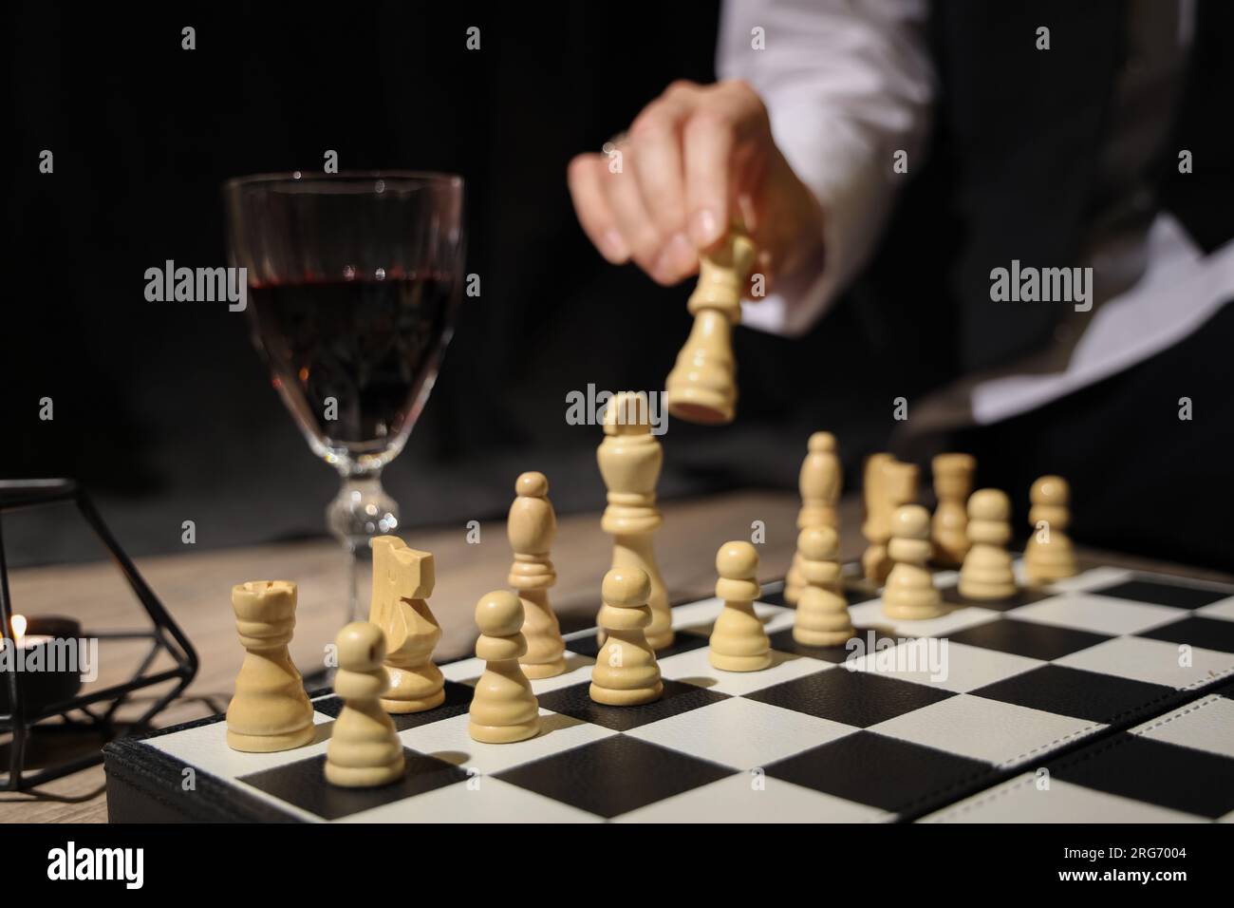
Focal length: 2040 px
The camera is separated from the wine glass at (349, 315) by 64.4 centimeters.
The depth of the white chess rook at (267, 672) is 55.4 centimeters.
In camera coordinates, the chess piece at (636, 501) has a depth of 65.4 centimeters.
The estimated depth of pixel (410, 339) from the camera is 65.7 centimeters.
Measured from the camera, pixel (50, 107) is 93.2 centimeters away.
Pixel (21, 411) lies at roughly 95.1 centimeters from the camera.
The camera sees pixel (135, 15) at a depth of 95.2 centimeters.
